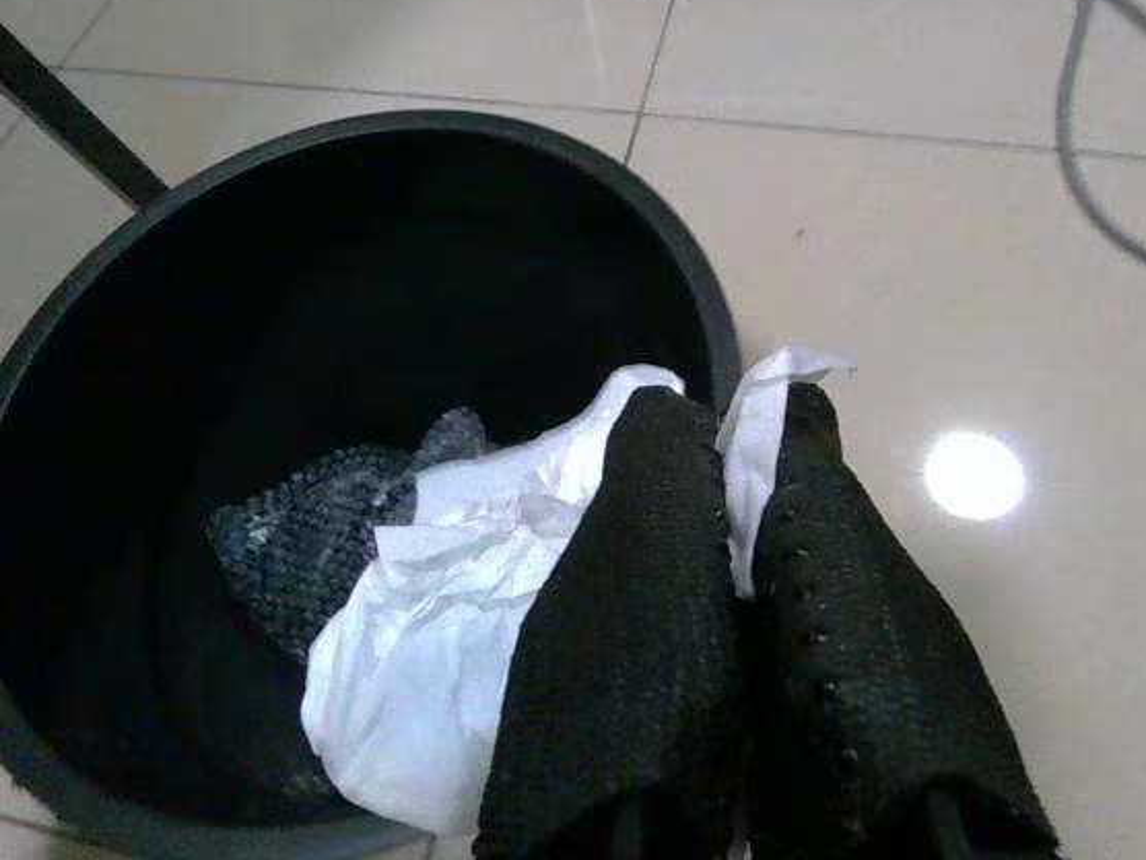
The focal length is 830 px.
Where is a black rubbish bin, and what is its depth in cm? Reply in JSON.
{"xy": [374, 273], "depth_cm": 36.3}
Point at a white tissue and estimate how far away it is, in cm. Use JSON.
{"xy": [753, 483], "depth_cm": 7.3}
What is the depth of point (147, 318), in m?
0.317
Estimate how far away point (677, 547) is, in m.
0.062
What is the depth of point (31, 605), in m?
0.272
